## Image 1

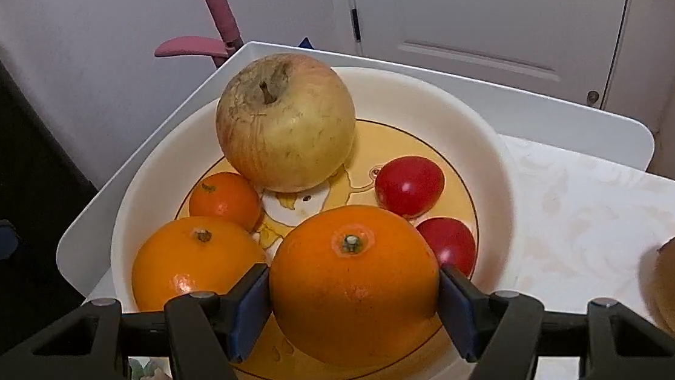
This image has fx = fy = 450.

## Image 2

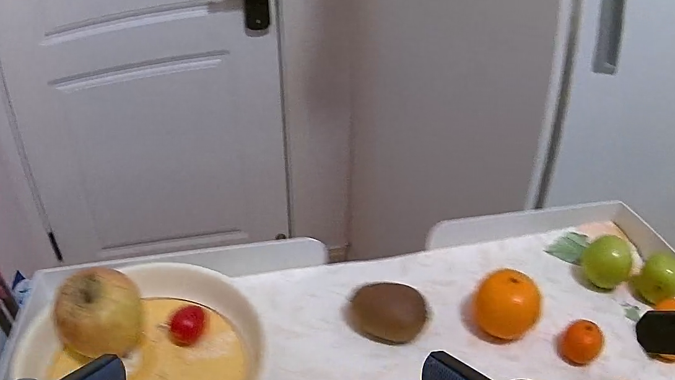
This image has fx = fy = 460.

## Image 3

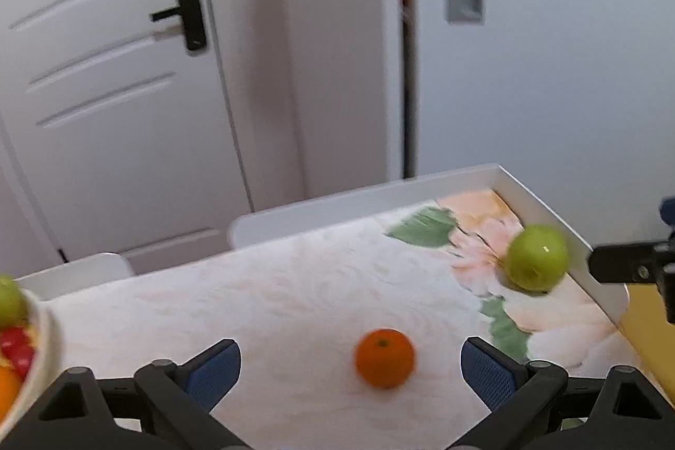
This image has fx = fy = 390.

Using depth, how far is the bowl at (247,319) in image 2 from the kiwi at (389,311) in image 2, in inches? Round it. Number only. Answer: 4
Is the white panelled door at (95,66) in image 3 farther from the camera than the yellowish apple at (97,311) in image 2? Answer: yep
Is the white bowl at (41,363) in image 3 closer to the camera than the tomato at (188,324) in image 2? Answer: yep
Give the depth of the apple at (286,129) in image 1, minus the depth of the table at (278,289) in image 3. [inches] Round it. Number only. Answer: -4
